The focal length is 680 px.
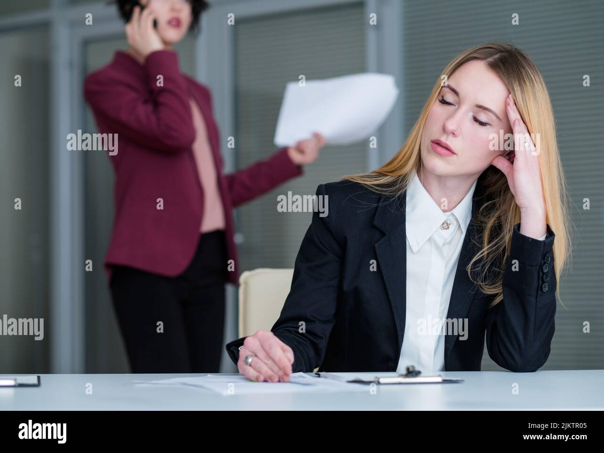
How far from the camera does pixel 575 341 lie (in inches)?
121

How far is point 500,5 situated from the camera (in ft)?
10.5

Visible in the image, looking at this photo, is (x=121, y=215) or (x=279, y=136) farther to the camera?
(x=279, y=136)

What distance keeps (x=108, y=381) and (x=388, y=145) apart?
2.49m

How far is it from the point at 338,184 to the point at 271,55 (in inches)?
85.7

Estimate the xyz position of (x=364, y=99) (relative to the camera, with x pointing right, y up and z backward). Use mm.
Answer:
(264, 540, -2918)

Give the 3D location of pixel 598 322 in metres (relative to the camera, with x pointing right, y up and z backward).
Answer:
(1.33, -0.43, -3.07)

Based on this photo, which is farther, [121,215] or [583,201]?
[583,201]

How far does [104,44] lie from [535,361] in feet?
10.7

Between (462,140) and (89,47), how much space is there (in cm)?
303

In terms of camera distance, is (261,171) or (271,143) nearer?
(261,171)

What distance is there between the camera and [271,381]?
1.04 m

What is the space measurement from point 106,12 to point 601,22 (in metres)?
2.57

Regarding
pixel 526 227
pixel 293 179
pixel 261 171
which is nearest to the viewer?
pixel 526 227

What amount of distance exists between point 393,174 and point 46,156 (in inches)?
114

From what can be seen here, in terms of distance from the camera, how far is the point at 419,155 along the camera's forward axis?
1.57 metres

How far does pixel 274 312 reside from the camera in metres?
1.52

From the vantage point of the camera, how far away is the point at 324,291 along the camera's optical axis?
1425 millimetres

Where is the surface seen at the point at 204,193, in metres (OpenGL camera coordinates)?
(-0.35, 0.12, -2.45)

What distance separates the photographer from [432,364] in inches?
54.8

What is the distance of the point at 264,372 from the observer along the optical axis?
1.04 meters

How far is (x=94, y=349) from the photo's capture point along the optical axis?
12.8 feet

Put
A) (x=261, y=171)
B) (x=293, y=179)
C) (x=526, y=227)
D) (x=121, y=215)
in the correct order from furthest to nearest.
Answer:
1. (x=293, y=179)
2. (x=261, y=171)
3. (x=121, y=215)
4. (x=526, y=227)
